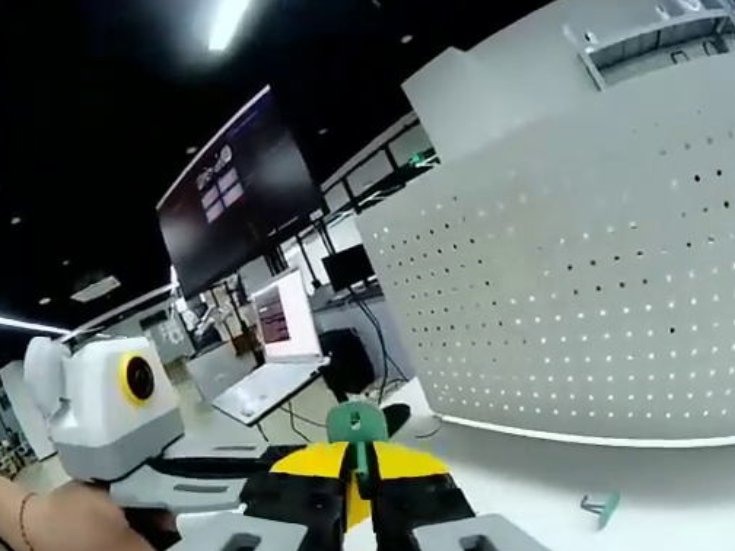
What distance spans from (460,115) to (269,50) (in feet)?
5.87

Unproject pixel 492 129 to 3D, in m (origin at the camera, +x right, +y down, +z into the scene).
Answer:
(1.131, -1.343, 2.417)

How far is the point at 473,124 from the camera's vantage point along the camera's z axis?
2519mm

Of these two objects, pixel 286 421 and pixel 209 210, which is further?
pixel 286 421

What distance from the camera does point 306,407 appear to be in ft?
8.55

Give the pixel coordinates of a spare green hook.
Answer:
(600, 506)

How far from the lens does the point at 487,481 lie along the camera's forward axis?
0.992ft

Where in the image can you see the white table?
(687, 494)

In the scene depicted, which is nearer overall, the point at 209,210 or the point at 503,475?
the point at 503,475

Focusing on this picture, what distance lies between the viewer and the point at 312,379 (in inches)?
26.52

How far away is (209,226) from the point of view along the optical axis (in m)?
0.75

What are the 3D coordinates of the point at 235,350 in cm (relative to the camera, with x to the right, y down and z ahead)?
(-190.0, 106.5, 406.5)

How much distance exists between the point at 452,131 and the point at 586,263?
2864 mm

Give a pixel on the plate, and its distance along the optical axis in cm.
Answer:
(600, 305), 23.8 cm

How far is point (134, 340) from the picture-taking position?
0.12m

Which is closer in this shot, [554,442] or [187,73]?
[554,442]

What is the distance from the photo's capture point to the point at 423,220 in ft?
1.24

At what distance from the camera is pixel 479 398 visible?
0.41m

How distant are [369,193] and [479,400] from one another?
4.44m

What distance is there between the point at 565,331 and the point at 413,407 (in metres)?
0.38
